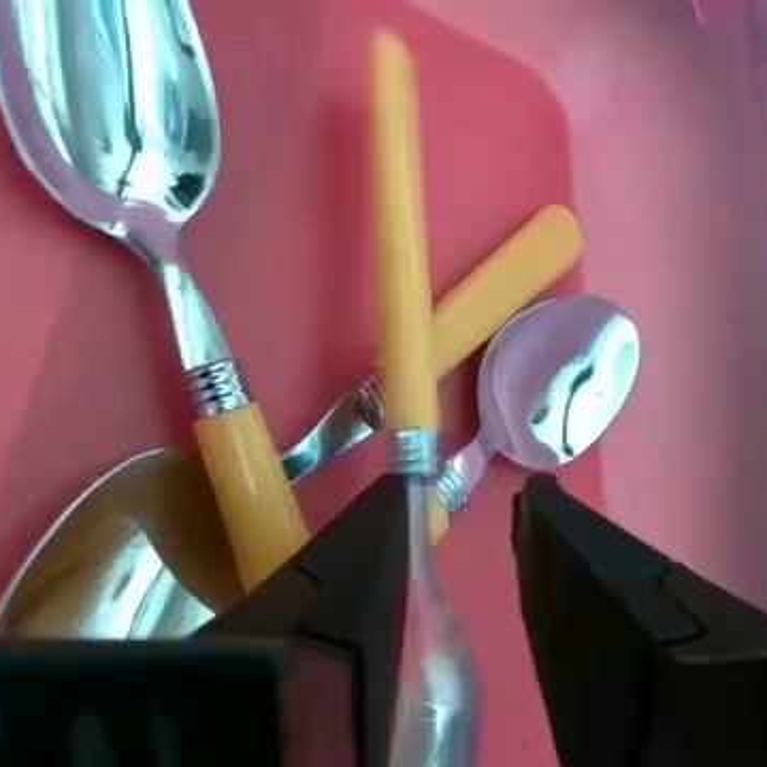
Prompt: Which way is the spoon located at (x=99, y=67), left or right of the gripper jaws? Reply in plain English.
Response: To reach the spoon located at (x=99, y=67), the hand has to go left.

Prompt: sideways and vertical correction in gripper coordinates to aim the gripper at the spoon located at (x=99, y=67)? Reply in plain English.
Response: Aligning the claw with the spoon located at (x=99, y=67) in the end effector's frame takes 66 millimeters left and 67 millimeters up.

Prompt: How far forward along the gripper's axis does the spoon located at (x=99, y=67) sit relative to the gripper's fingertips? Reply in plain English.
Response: The spoon located at (x=99, y=67) lies ahead of the gripper tips, along the gripper axis, by 45 millimeters.

